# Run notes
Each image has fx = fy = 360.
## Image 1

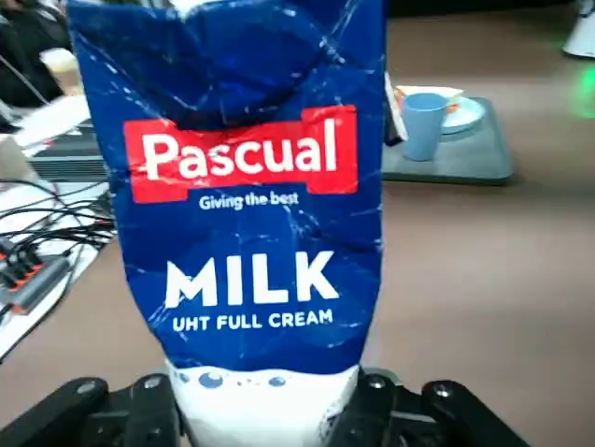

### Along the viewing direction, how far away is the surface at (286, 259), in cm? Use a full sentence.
The surface at (286, 259) has a depth from the camera of 8.3 cm.

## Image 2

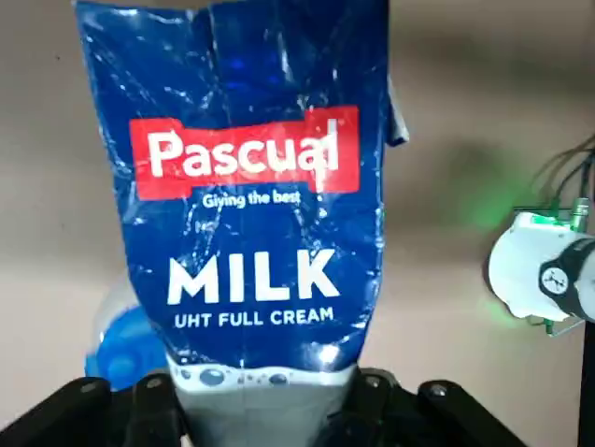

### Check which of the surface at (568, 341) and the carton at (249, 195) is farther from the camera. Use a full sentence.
Of the surface at (568, 341) and the carton at (249, 195), the one with the larger depth is the surface at (568, 341).

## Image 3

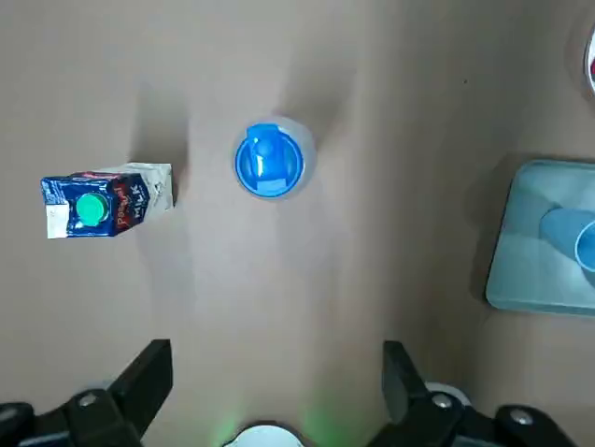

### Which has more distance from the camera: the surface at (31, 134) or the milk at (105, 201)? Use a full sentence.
From the camera's viewpoint, the farther of the milk at (105, 201) and the surface at (31, 134) is the surface at (31, 134).

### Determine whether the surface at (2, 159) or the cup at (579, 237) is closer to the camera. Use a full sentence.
In the depth comparison of the surface at (2, 159) and the cup at (579, 237), the closer one is the cup at (579, 237).

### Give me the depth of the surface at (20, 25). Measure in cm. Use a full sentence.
The depth of the surface at (20, 25) is 53.7 cm.

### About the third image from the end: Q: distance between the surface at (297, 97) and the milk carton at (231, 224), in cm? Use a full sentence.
Between the surface at (297, 97) and the milk carton at (231, 224), the distance is 3.1 cm.

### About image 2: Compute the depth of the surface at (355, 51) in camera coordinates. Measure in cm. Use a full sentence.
The surface at (355, 51) has a depth from the camera of 8.0 cm.

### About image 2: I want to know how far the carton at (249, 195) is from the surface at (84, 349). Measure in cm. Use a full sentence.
The straight-line distance between the carton at (249, 195) and the surface at (84, 349) is 47.6 cm.

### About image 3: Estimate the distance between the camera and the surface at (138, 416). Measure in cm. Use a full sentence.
Along the camera's viewing axis, the surface at (138, 416) is 11.3 cm out.

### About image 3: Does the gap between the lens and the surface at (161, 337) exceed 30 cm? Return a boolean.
True

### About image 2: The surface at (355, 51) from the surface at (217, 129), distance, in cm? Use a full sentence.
Measured point to point, the surface at (355, 51) and the surface at (217, 129) are 3.5 cm apart.

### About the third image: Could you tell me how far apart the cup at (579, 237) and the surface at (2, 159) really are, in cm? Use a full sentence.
A straight line from the cup at (579, 237) to the surface at (2, 159) would be 87.4 cm long.

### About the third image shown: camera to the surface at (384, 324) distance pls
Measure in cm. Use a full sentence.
From the lens, the surface at (384, 324) is about 64.2 cm away.

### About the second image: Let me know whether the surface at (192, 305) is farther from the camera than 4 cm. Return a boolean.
True

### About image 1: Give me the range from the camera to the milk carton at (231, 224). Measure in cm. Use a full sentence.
The milk carton at (231, 224) appears at a camera distance of 8.2 cm.

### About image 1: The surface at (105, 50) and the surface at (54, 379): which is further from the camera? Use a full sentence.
Of the surface at (105, 50) and the surface at (54, 379), the more distant from the viewpoint is the surface at (54, 379).

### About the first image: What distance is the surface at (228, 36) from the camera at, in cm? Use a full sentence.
The surface at (228, 36) lies at roughly 7.2 cm from the camera.

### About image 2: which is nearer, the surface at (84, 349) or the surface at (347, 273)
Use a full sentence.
Between the surface at (84, 349) and the surface at (347, 273), the one that comes first in depth is the surface at (347, 273).

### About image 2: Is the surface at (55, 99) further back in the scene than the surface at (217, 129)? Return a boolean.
True

